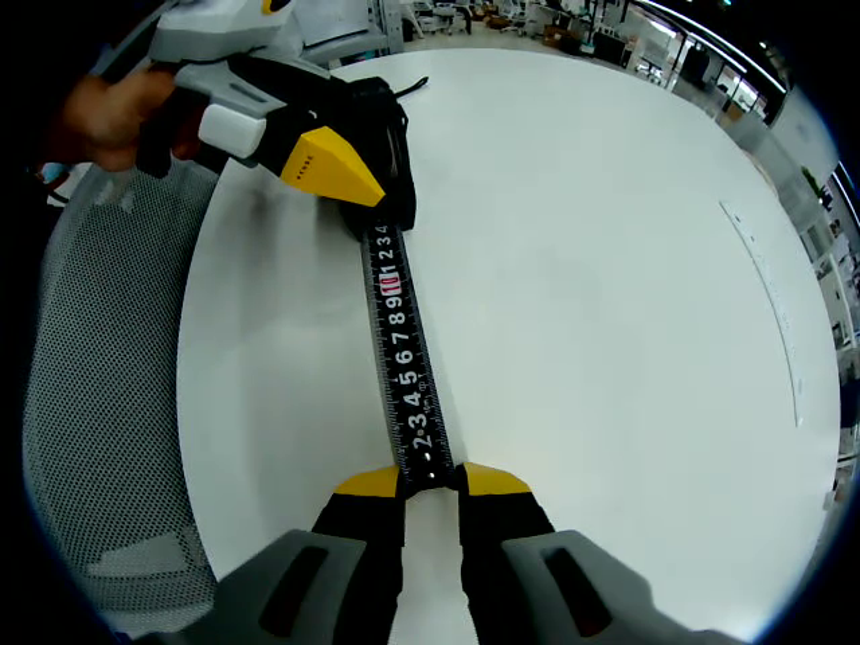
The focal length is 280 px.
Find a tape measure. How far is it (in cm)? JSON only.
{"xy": [410, 399], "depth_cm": 12.1}
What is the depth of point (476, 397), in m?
0.14
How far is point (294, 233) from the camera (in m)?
0.17
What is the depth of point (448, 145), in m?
0.20
